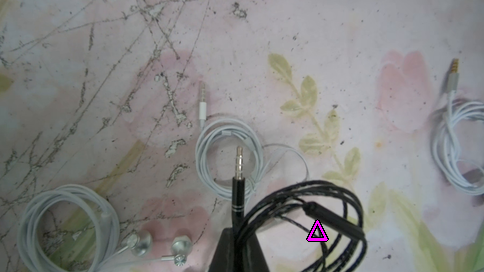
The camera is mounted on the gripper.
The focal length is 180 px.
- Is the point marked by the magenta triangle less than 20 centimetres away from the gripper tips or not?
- Yep.
